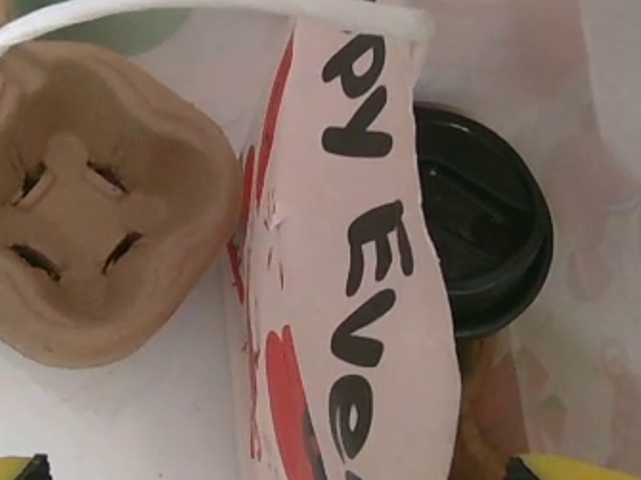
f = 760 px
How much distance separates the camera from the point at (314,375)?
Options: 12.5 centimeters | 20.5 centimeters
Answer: 12.5 centimeters
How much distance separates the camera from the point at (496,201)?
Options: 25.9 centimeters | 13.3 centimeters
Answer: 25.9 centimeters
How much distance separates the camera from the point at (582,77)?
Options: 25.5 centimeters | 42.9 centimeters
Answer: 25.5 centimeters
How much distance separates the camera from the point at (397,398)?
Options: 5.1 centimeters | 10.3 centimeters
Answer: 10.3 centimeters
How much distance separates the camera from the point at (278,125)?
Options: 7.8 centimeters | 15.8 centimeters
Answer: 15.8 centimeters
